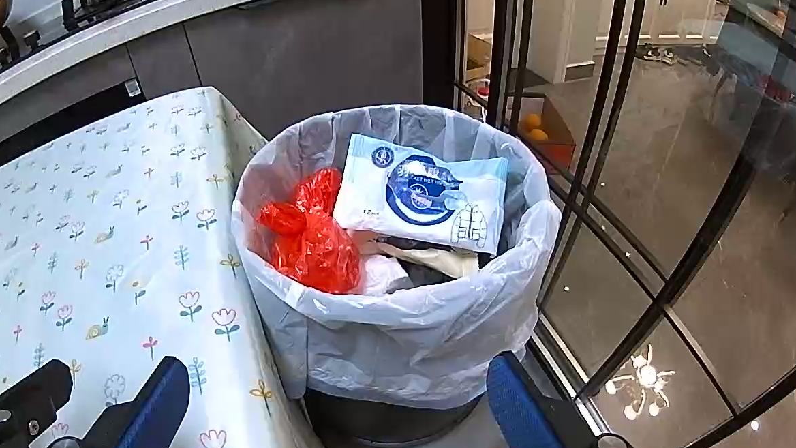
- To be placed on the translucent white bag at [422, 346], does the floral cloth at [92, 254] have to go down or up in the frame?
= down
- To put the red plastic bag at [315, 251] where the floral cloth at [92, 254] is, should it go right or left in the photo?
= left
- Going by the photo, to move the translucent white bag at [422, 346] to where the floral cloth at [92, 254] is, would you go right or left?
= left
